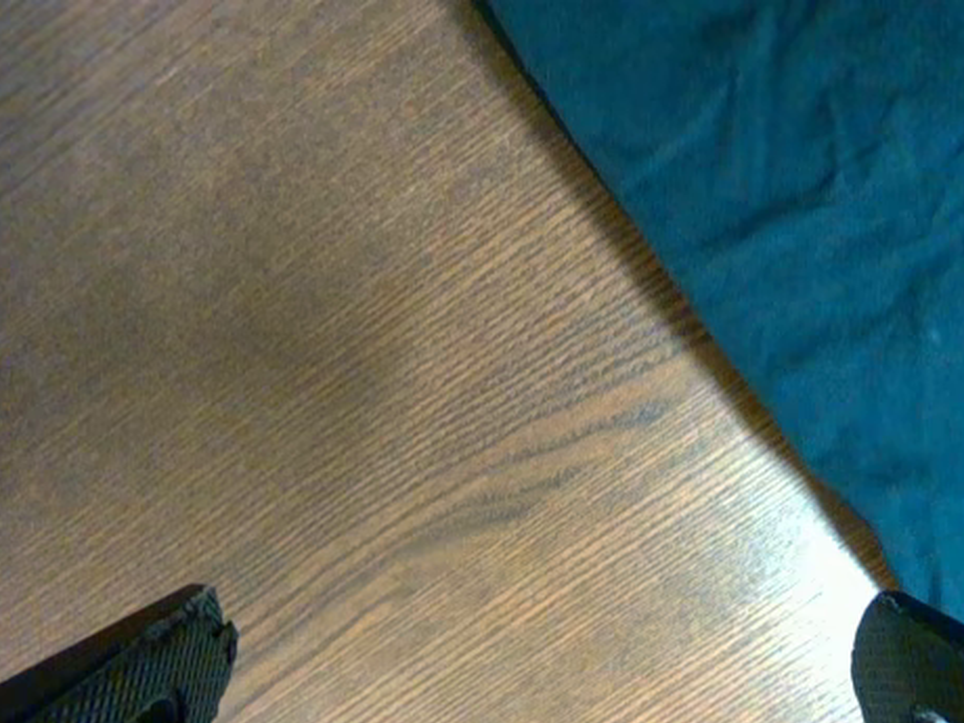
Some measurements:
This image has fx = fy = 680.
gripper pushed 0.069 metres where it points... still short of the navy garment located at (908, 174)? Yes
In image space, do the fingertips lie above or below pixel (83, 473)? The fingertips appear below pixel (83, 473) in the picture.
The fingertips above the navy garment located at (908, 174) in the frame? No.
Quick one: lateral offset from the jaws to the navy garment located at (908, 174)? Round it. About 10 centimetres right, I think.
